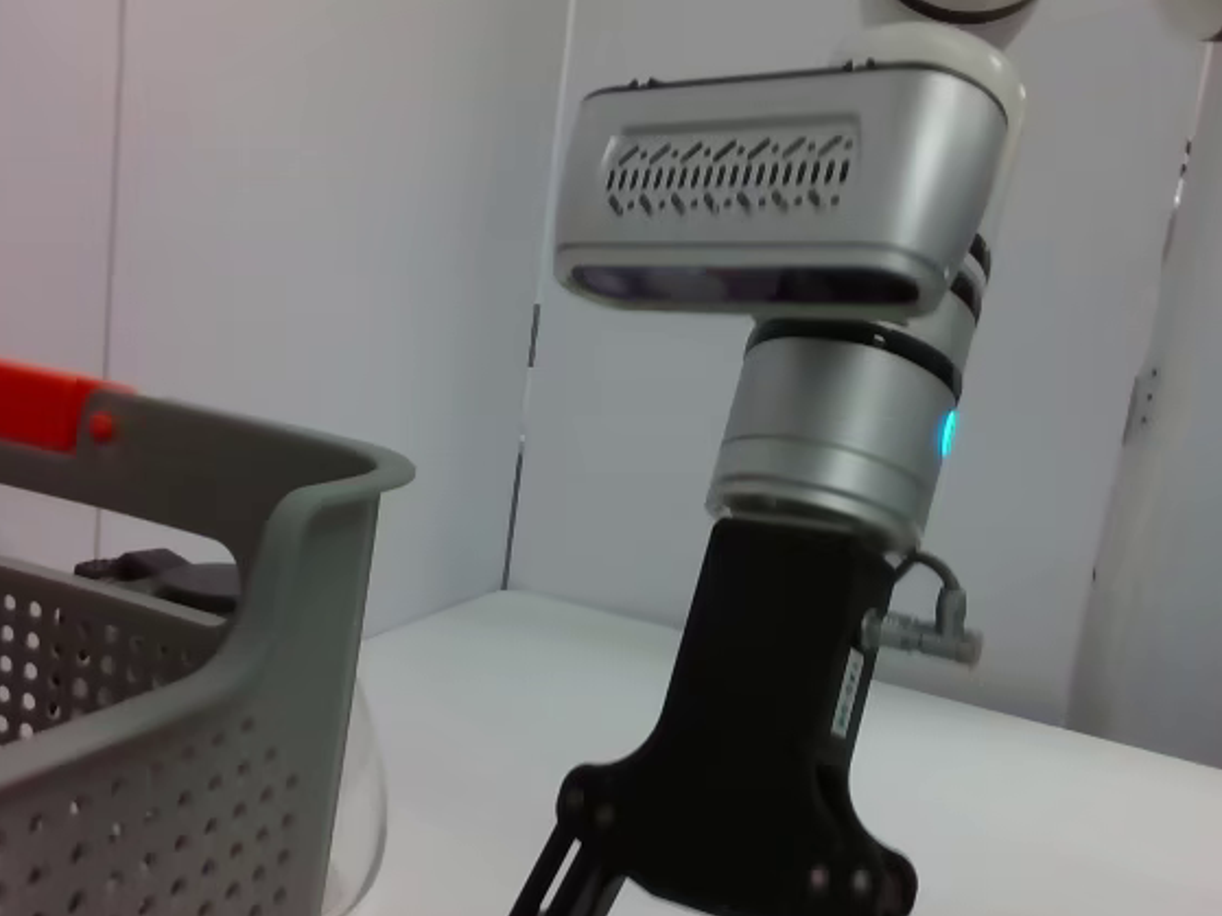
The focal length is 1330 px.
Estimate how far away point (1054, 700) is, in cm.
85.4
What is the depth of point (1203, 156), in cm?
78.2
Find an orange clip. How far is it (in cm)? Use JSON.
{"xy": [3, 390], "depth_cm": 41.3}
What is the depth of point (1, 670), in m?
0.426
